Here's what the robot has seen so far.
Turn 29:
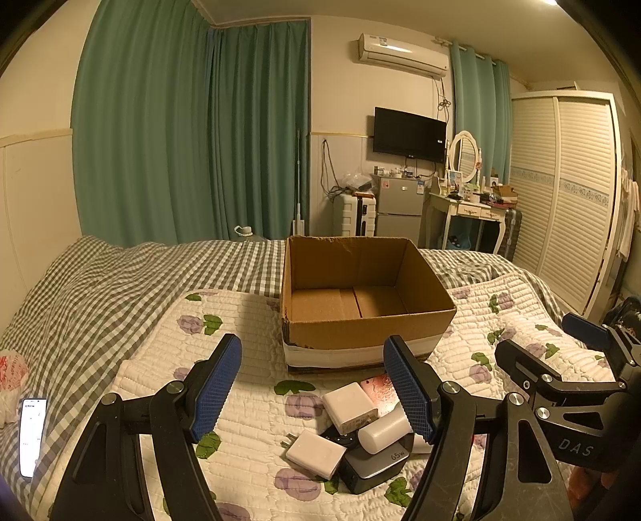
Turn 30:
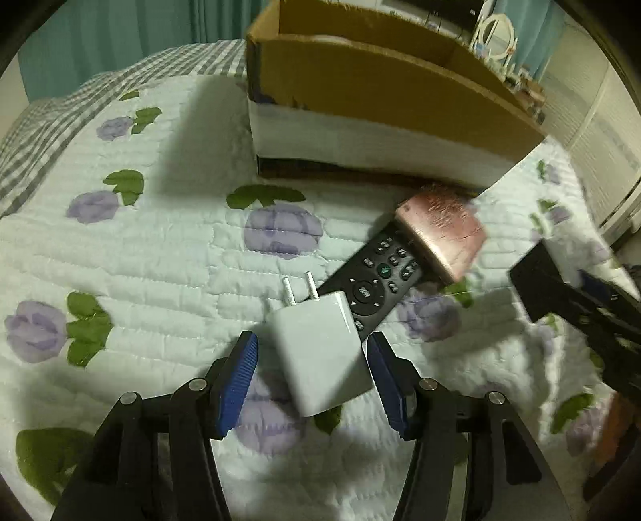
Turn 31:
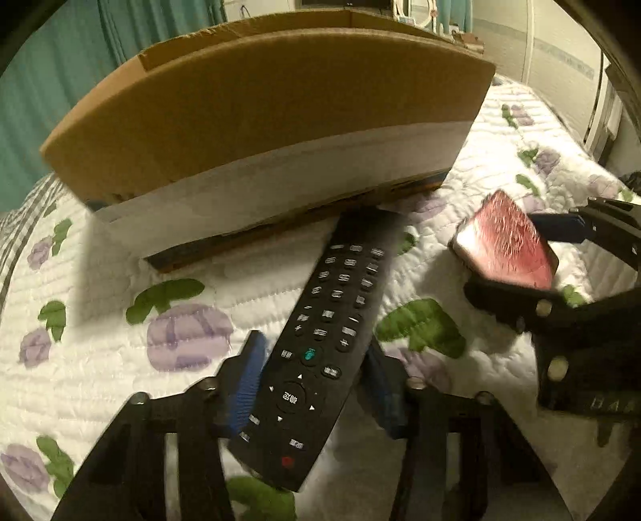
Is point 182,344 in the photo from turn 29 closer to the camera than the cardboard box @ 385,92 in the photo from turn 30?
no
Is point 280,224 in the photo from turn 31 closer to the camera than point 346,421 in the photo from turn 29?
yes
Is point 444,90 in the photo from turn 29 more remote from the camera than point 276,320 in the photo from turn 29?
yes
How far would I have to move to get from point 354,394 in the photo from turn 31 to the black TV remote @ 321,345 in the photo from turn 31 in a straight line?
3.0cm
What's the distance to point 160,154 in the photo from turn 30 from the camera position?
15.3cm
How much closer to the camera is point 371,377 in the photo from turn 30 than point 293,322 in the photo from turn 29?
14.2cm
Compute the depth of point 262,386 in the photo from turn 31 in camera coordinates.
10.3cm
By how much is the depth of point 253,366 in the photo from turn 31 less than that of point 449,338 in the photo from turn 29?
26.9cm
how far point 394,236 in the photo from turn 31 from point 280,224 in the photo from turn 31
6.4cm
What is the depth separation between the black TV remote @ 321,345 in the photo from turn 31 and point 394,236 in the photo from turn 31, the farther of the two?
2.3cm
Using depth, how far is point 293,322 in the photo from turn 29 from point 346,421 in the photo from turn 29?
12.4cm
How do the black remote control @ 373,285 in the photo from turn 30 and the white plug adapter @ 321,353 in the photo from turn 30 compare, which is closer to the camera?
the white plug adapter
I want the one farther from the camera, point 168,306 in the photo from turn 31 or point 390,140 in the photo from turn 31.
point 168,306 in the photo from turn 31
